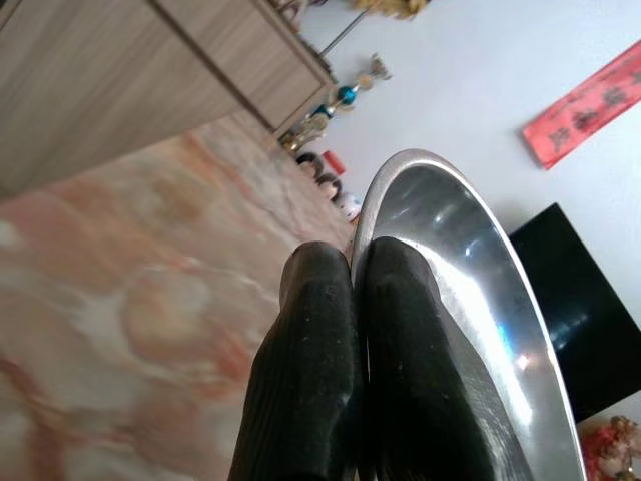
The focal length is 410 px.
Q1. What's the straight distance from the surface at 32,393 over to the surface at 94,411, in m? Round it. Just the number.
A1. 0.03

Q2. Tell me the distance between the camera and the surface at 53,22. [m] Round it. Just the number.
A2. 0.87

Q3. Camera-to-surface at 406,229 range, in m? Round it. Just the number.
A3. 0.17

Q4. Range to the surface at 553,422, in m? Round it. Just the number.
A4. 0.21

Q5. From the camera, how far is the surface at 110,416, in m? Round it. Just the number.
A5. 0.19

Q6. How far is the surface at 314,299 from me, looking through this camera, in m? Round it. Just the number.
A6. 0.07

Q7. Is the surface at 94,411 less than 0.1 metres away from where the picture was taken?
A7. no

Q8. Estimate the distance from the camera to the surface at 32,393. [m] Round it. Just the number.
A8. 0.17

